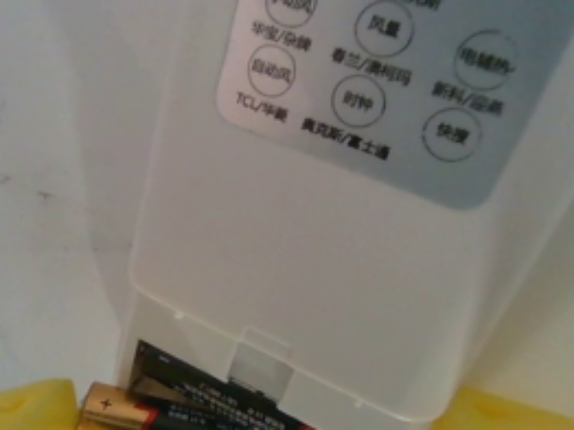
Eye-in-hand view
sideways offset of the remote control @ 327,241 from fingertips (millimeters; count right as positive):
+10
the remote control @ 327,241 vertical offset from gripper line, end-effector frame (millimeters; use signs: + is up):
+38
